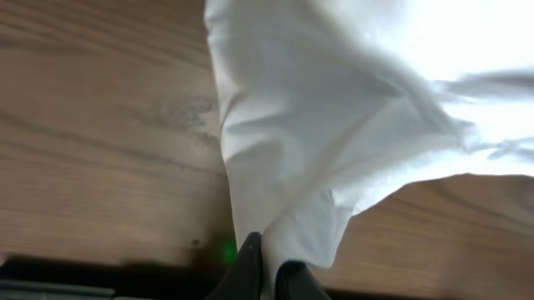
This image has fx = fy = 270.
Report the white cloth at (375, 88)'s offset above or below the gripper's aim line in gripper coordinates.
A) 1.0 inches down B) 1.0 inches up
B
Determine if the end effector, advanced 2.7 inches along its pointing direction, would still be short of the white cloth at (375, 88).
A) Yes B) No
A
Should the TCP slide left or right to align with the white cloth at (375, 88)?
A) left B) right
B
